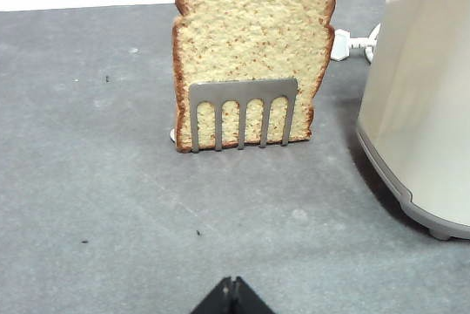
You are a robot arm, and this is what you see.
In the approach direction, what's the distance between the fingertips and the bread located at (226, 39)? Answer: ~16.8 cm
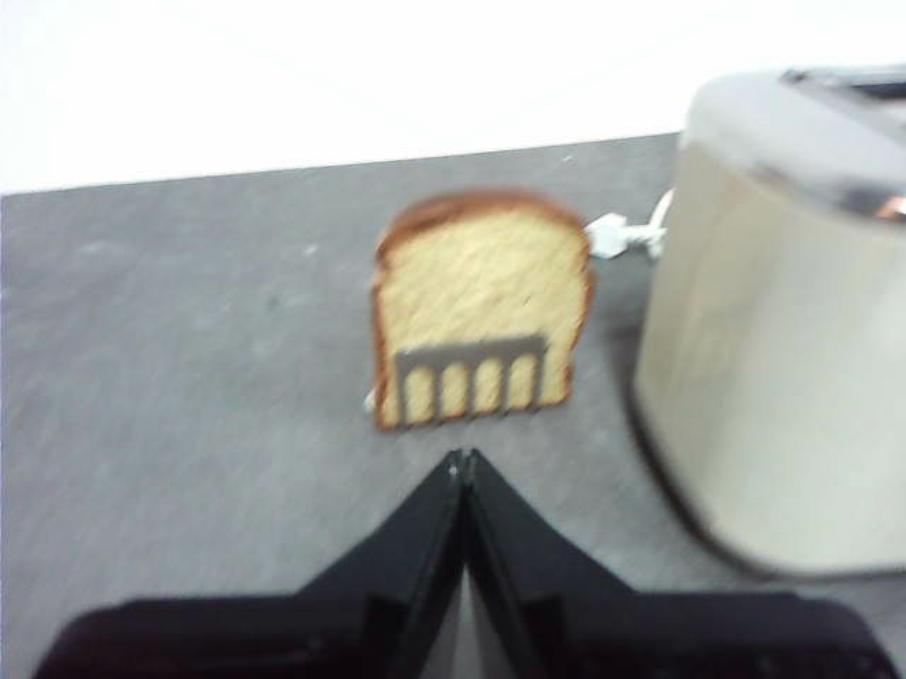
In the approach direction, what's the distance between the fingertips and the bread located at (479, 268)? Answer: ~17.8 cm
